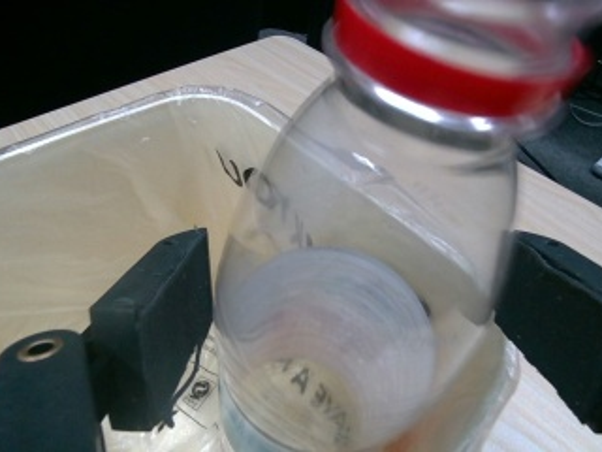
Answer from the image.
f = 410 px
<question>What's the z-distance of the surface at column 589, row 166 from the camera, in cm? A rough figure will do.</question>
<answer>Looks like 138 cm.</answer>
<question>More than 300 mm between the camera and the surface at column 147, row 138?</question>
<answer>No.</answer>
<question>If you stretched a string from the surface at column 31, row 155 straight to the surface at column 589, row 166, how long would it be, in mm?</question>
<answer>My estimate is 1662 mm.</answer>
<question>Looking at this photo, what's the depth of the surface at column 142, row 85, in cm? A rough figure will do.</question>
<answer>43 cm or so.</answer>
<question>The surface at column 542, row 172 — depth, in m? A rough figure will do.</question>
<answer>That's 1.34 m.</answer>
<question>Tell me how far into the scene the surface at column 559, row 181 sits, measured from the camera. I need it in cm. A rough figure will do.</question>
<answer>Roughly 131 cm from the viewpoint.</answer>
